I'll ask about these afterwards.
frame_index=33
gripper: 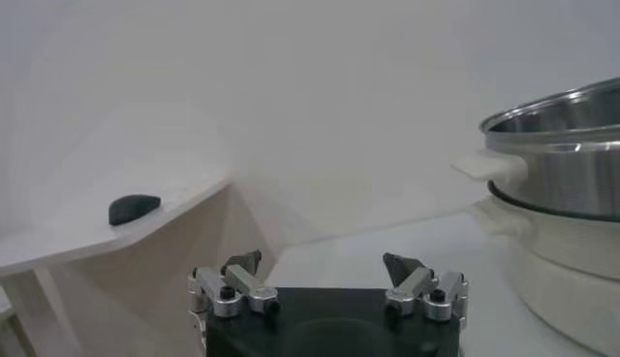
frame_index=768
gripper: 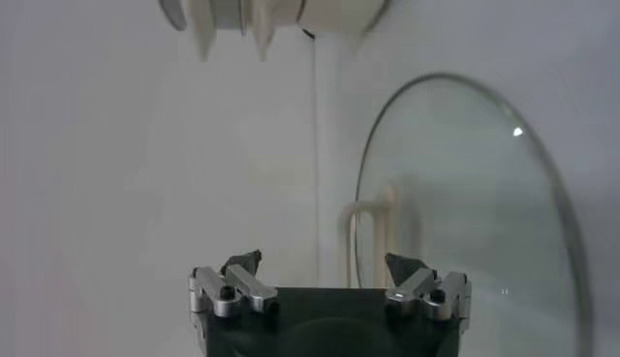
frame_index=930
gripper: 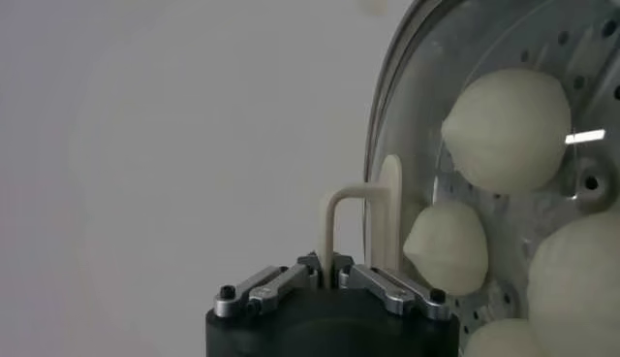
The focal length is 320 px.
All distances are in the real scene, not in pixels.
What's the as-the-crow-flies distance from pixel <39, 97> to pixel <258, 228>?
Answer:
About 15.5 inches
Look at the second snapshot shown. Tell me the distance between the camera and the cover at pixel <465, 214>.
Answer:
About 8.8 inches
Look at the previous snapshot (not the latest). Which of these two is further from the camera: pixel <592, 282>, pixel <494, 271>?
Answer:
Pixel <494, 271>
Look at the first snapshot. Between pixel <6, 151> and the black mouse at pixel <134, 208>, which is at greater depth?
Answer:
Pixel <6, 151>
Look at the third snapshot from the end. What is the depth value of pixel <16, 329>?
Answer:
About 38.2 inches
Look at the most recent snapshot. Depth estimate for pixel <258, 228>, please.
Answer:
About 20.1 inches
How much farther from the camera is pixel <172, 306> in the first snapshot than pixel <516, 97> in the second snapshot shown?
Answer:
27.5 inches
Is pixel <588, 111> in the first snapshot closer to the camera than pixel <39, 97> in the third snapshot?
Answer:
Yes
